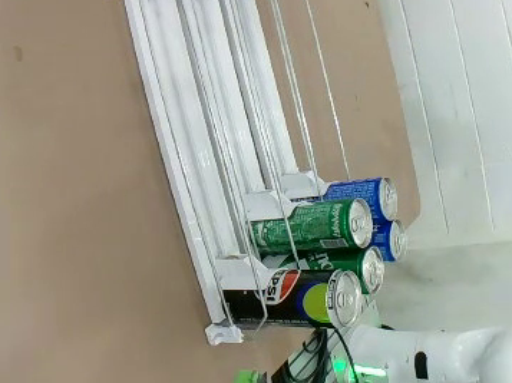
From this photo, how wide is the green can located at (326, 224), in cm? Tell me briefly.
4.6 centimeters wide.
Range to the rack located at (198, 20), in cm? Tell me briefly.
52.4 centimeters, roughly.
What's the overall length of the green can located at (326, 224), in cm? Tell me briefly.
close to 13.0 centimeters
what depth is the green can located at (326, 224) at
(in cm) Tell me briefly.
Depth: 51.7 centimeters.
